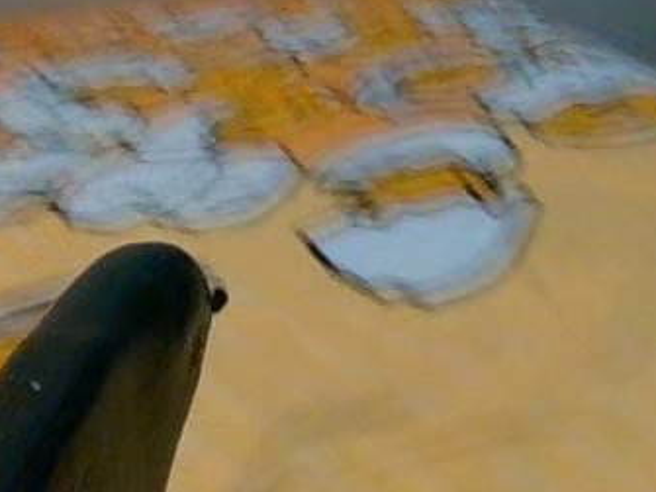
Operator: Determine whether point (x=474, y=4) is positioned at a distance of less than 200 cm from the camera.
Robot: Yes.
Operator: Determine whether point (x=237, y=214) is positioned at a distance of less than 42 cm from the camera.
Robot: No.
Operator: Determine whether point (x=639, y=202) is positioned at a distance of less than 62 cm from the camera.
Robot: Yes.
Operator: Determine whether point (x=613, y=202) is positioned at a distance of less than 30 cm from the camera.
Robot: No.
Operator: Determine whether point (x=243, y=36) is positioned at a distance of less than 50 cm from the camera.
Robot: No.
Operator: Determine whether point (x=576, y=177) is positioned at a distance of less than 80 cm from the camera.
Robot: Yes.
